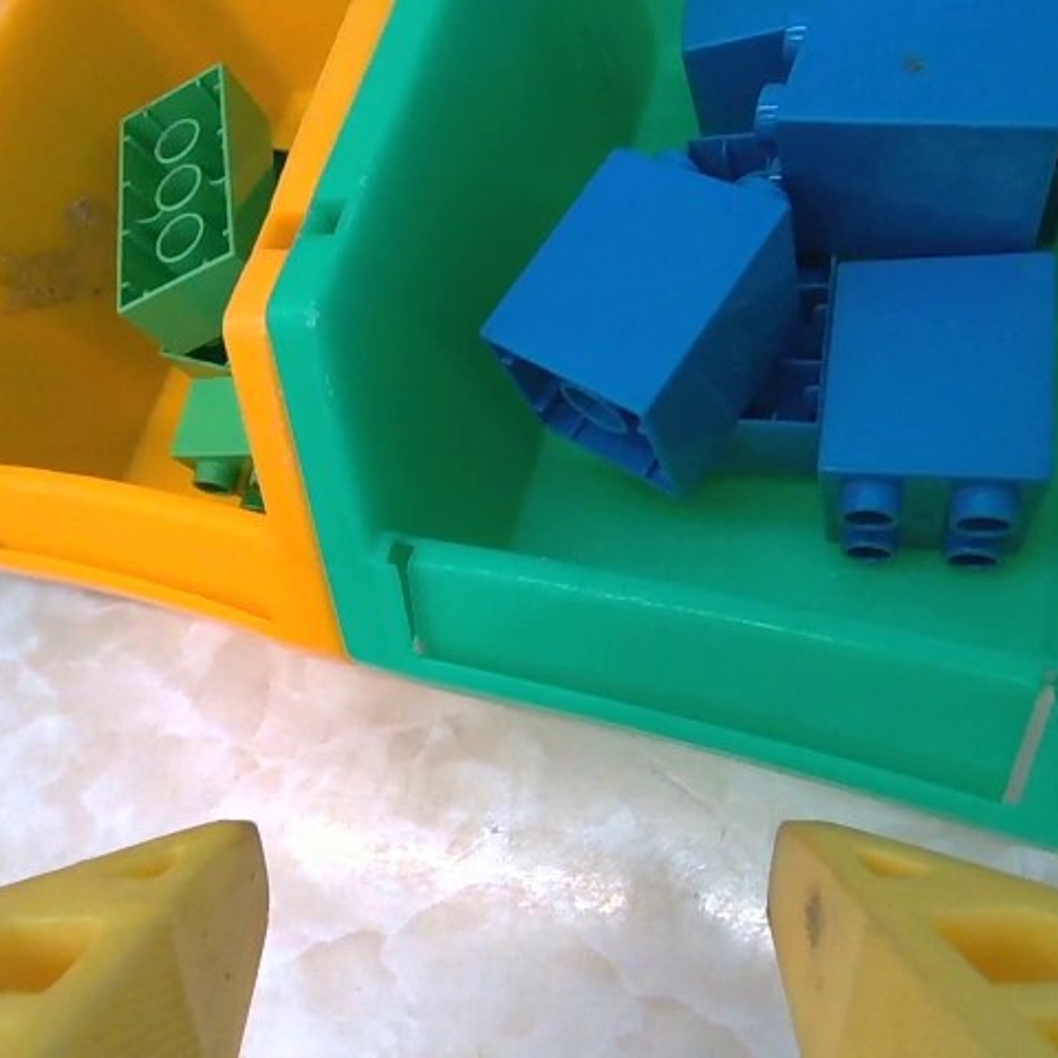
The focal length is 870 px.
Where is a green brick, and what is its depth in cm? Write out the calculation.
Position in the image: (197, 153)
Endpoints: (194, 349), (199, 76)
Apparent size = √((199 - 194)² + (349 - 76)²) = 273 px
True size ≈ 6.7 cm
Depth = focal length × true size / apparent size = 870 × 6.7 / 273 = 21.4 cm
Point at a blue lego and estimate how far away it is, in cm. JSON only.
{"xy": [642, 329], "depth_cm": 12.4}
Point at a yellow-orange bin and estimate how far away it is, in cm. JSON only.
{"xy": [25, 402], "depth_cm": 21.0}
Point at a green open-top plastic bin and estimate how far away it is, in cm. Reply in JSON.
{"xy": [1030, 699], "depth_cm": 10.3}
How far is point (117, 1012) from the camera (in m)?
0.061
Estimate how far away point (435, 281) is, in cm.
14.2
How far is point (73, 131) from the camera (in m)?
0.210
